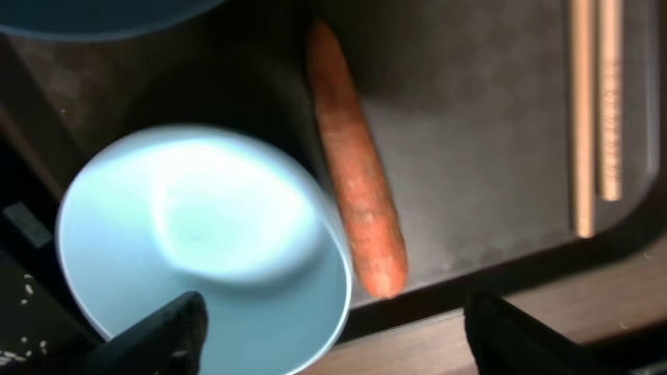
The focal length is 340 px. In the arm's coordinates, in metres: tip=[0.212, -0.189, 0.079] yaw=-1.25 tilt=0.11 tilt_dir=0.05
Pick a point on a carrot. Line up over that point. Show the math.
Carrot: pixel (369, 215)
Spot straight below the gripper: (329, 195)
Error right in the picture ≈ 0.017 m
Error up in the picture ≈ 0.001 m
Picture right, in the arm's axes = (cos(yaw), sin(yaw)) = (cos(-1.25), sin(-1.25)) = (0.315, -0.949)
Picture up, in the arm's axes = (-sin(yaw), cos(yaw)) = (0.949, 0.315)
Move = error right × picture right + error up × picture up = 0.017 × (0.315, -0.949) + 0.001 × (0.949, 0.315) = (0.006, -0.016) m
Target = tip + move = (0.212, -0.189) + (0.006, -0.016) = (0.218, -0.205) m
Length of the move = √(0.006² + (-0.016)²) = 0.017 m
Already lined up (within 0.02 m)? 0.017 < 0.02, so yes
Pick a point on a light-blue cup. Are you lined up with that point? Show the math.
Light-blue cup: pixel (198, 213)
Spot straight below the gripper: (329, 195)
Error right in the picture ≈ -0.067 m
Error up in the picture ≈ -0.007 m
Picture right, in the arm's axes = (cos(yaw), sin(yaw)) = (cos(-1.25), sin(-1.25)) = (0.315, -0.949)
Picture up, in the arm's axes = (-sin(yaw), cos(yaw)) = (0.949, 0.315)
Move = error right × picture right + error up × picture up = -0.067 × (0.315, -0.949) + (-0.007) × (0.949, 0.315) = (-0.028, 0.061) m
Target = tip + move = (0.212, -0.189) + (-0.028, 0.061) = (0.184, -0.128) m
Length of the move = √((-0.028)² + 0.061²) = 0.067 m
Lined up (within 0.02 m)? 0.067 ≥ 0.02, so no
